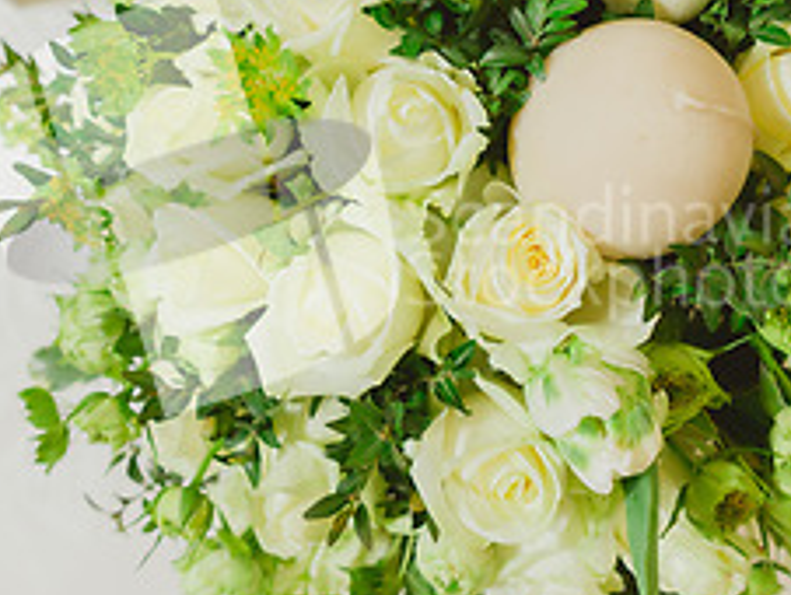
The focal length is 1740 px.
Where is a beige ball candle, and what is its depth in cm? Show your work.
Location: (635, 138)
Edge pixels: (512, 127), (750, 145)
Size in the image = sqrt((750 - 512)^2 + (145 - 127)^2) = 239 px
Actual size: about 6.7 cm
Distance = focal length * actual size / size in the image = 1740 * 6.7 / 239 = 48.8 cm
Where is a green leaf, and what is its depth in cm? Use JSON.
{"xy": [642, 533], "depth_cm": 50.5}
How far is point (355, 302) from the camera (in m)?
0.49
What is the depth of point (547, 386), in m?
0.49
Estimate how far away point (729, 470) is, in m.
0.52
